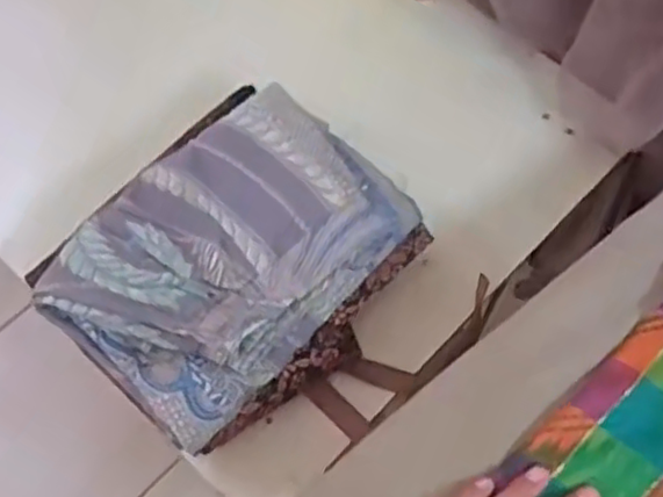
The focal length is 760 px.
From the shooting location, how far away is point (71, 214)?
704mm

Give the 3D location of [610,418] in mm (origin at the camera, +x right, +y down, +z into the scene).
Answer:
(168, 102, 458)

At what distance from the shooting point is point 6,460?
141.5cm

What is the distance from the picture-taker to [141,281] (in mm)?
524

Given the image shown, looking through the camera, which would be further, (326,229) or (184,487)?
(184,487)

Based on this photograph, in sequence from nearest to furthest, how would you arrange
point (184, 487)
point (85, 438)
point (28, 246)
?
point (28, 246)
point (184, 487)
point (85, 438)

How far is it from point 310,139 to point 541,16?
255mm

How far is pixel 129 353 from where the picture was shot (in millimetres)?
524

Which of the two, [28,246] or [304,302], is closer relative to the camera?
[304,302]

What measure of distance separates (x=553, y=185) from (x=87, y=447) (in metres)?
1.09

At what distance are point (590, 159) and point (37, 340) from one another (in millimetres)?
1159

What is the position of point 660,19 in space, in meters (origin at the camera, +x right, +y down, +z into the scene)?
(0.241, -0.168, 0.560)

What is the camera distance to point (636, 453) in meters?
0.44

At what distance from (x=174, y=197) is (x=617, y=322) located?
0.32 metres

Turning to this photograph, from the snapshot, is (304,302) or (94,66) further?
(94,66)

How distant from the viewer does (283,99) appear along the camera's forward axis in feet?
1.94

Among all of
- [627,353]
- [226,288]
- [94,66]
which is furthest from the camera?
[94,66]

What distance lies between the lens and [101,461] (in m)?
1.45

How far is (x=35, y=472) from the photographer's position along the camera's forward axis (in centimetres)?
143.5

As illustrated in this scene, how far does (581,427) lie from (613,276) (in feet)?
0.36

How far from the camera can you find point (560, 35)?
26.73 inches

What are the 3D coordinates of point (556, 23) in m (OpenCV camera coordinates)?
(0.197, -0.196, 0.666)

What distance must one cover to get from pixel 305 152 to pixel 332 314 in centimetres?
12.3
